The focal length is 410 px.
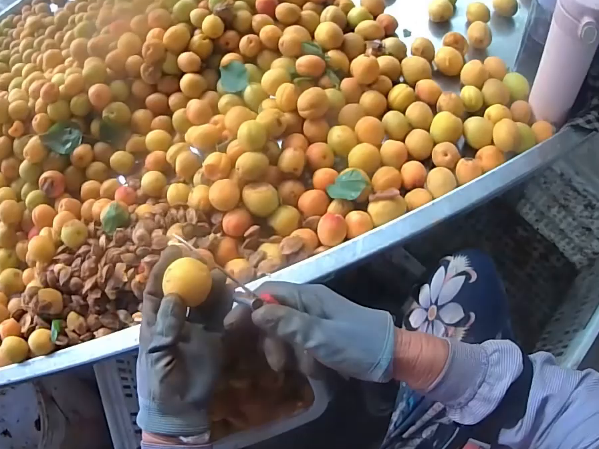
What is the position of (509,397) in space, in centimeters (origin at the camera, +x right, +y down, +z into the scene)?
(19.1, 15.2, 30.6)

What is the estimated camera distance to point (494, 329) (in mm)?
411

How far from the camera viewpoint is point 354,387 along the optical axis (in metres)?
0.743

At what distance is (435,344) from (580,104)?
40.6 centimetres

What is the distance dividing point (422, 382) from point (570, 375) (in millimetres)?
144

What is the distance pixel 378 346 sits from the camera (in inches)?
11.50

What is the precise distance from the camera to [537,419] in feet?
0.925

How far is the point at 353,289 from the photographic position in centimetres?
88.7

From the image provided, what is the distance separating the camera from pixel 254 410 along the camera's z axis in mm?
674

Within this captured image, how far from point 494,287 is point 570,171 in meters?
0.379

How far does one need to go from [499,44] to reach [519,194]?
14.39 inches

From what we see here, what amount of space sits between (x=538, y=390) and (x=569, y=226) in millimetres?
599

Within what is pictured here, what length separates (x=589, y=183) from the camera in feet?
1.989

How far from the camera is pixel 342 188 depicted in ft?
1.585

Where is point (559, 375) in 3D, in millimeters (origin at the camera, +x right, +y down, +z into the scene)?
(237, 134, 293)

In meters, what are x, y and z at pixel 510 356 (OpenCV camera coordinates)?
(0.184, 0.113, 0.305)

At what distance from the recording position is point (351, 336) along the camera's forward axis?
0.294 meters
